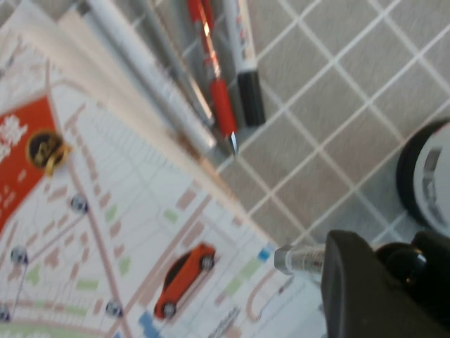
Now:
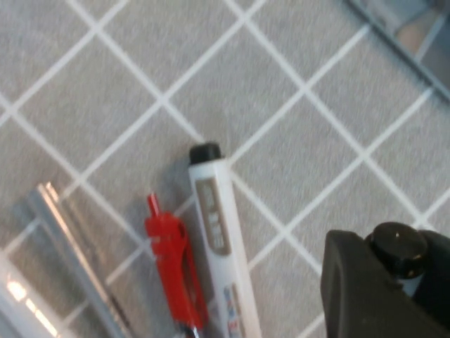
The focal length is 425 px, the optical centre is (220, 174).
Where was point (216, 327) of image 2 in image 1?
[219, 35]
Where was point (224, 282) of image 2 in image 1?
out of view
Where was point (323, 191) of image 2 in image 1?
out of view
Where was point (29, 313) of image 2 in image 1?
[111, 11]
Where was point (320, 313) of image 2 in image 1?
[283, 28]
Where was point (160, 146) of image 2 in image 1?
out of view
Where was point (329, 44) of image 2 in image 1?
out of view
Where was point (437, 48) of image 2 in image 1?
out of view
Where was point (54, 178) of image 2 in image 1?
out of view
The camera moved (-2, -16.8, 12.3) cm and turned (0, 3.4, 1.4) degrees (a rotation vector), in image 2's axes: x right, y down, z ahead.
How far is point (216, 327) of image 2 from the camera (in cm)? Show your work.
Same point in image 1: (219, 35)
Lens distortion: small
Without the rotation = (219, 35) rotated by (0, -3.4, -1.4) degrees = (190, 35)
Disparity in y = 35 − 327 = -292 px
Pixels from centre = 35 − 174 = -139 px
Depth = (focal length × move down − pixels from centre × move ahead) / disparity = (425 × (-16.8) − (-139) × 12.3) / (-292) = (-7140 − (-1709.7)) / (-292) = -5430.3 / (-292) = 18.6 cm
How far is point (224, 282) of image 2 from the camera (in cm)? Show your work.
Same point in image 1: out of view, so can't triangulate
Depth ≈ 17.1 cm
